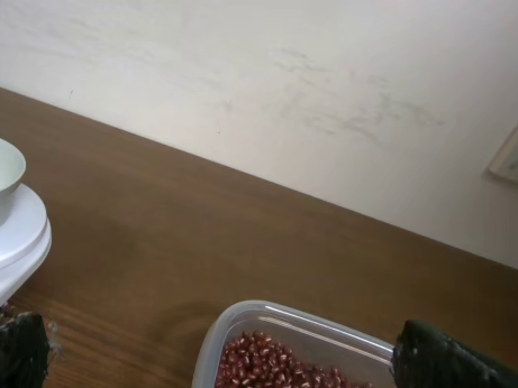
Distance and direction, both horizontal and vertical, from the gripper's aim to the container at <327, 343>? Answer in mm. right: 71, down: 127
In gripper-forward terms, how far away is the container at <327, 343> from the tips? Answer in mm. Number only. 121
